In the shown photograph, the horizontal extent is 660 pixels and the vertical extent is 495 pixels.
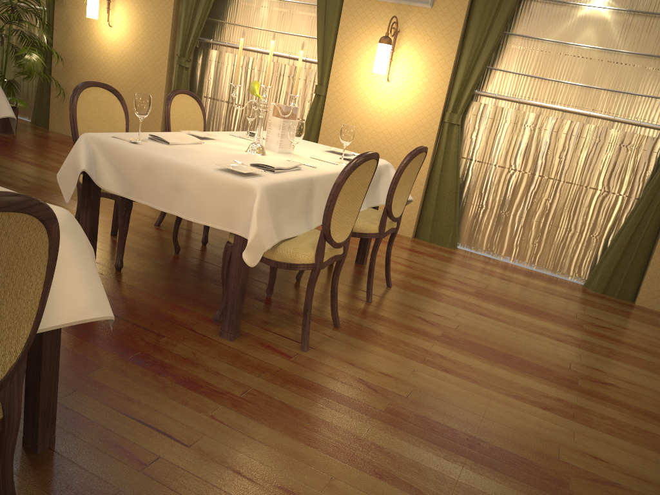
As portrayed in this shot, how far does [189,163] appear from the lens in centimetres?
255

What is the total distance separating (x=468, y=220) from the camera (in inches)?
199

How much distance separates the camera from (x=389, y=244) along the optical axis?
365 cm

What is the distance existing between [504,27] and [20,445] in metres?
4.31

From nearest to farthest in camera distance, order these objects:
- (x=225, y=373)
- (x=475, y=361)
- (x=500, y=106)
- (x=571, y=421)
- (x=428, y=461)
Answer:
(x=428, y=461) → (x=225, y=373) → (x=571, y=421) → (x=475, y=361) → (x=500, y=106)

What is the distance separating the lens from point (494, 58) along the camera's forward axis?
15.7 feet

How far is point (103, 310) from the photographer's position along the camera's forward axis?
1454mm

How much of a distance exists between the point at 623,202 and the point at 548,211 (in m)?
0.56

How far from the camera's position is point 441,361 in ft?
9.36

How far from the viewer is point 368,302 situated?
11.2 ft

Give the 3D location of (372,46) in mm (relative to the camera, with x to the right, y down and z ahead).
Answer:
(366, -1738, 4949)

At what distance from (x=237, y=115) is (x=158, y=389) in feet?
13.7

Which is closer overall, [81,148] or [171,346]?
[171,346]

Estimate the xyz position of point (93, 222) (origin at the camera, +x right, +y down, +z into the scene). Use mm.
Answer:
(-1198, -129, 2899)

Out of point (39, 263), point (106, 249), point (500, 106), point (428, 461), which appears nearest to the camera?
point (39, 263)

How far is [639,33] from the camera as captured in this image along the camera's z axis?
14.1 ft

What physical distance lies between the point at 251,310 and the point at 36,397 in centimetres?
140

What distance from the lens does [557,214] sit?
15.5 ft

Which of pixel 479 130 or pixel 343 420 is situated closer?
pixel 343 420

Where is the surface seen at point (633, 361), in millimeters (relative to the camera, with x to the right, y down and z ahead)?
(1768, 665, 3325)

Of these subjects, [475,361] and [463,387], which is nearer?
[463,387]

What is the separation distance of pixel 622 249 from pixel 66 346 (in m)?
3.97

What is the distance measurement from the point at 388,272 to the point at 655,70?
8.61 ft
